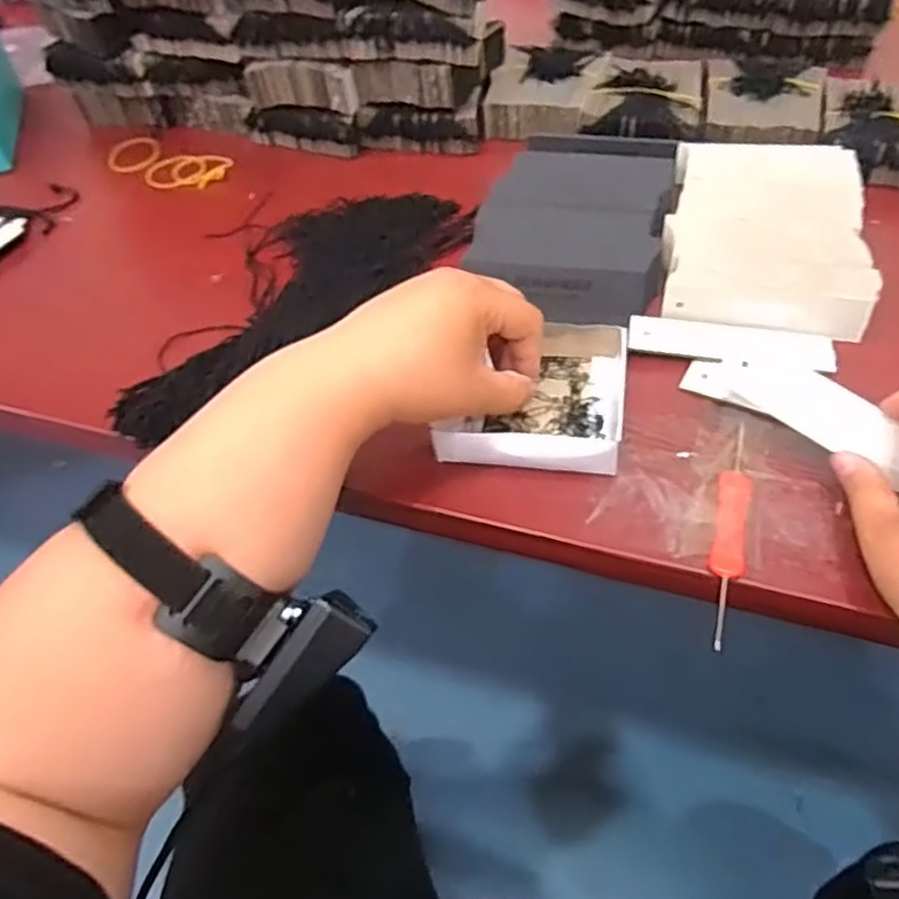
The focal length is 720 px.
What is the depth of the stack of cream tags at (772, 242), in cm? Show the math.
Endpoints: (665, 278), (882, 279)
True size ≈ 15.7 cm
Apparent size = √((882 - 665)² + (279 - 278)²) = 217 px
Distance = focal length × true size / apparent size = 720 × 15.7 / 217 = 52.1 cm
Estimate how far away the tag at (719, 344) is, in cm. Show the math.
Endpoints: (627, 332), (836, 356)
True size ≈ 13.5 cm
Apparent size = √((836 - 627)² + (356 - 332)²) = 210 px
Distance = focal length × true size / apparent size = 720 × 13.5 / 210 = 46.3 cm
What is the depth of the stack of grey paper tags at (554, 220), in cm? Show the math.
Endpoints: (460, 263), (664, 265)
True size ≈ 15.7 cm
Apparent size = √((664 - 460)² + (265 - 263)²) = 204 px
Distance = focal length × true size / apparent size = 720 × 15.7 / 204 = 55.4 cm
